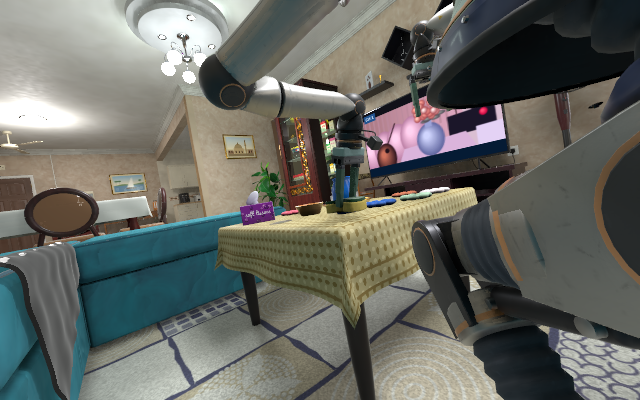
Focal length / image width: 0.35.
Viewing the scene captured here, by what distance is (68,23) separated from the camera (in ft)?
8.429

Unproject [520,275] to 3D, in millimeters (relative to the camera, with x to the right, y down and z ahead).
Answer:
(178, 67, 216)

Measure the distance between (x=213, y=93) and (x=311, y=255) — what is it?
36.1 cm

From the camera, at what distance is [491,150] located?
206.5 cm

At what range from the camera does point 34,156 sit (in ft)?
19.528

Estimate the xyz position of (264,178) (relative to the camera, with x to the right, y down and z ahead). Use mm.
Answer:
(-995, -385, 4352)

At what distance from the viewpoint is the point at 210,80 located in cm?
37.2

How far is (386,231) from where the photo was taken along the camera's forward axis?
554 mm

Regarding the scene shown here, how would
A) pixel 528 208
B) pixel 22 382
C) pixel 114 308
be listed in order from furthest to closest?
pixel 114 308 > pixel 22 382 > pixel 528 208

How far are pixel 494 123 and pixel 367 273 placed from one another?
218.3cm

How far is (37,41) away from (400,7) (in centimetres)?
414.5

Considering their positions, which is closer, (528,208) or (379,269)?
(528,208)

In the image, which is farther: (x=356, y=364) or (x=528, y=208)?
(x=356, y=364)

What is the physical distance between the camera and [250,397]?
0.639 meters

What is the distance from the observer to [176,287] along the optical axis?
4.015 ft

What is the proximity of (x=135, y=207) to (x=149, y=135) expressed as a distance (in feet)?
16.420

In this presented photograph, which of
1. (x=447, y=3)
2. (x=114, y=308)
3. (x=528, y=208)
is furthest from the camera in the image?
(x=447, y=3)

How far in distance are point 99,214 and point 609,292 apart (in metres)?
2.995

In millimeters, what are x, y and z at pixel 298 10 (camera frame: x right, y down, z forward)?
(-30, -264, 338)

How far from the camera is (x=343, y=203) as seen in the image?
0.617 meters

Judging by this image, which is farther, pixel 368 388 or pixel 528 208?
pixel 368 388

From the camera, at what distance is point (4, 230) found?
6.079 feet

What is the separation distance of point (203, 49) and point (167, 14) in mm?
611
